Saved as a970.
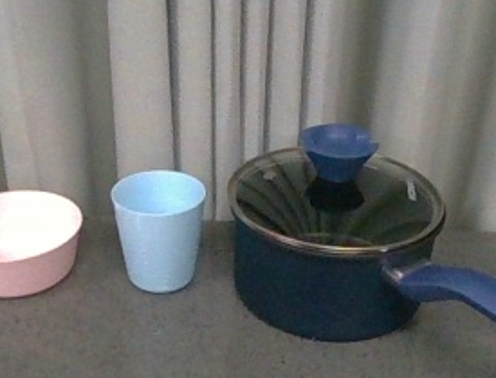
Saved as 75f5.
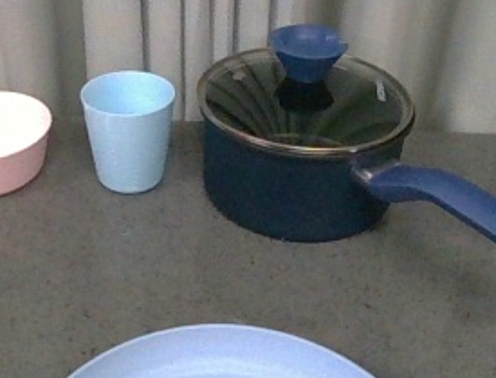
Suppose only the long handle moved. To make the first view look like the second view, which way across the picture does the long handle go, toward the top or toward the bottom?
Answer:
Toward the top.
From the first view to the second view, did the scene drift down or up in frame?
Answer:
Up.
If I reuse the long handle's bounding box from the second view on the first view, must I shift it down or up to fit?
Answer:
Down.
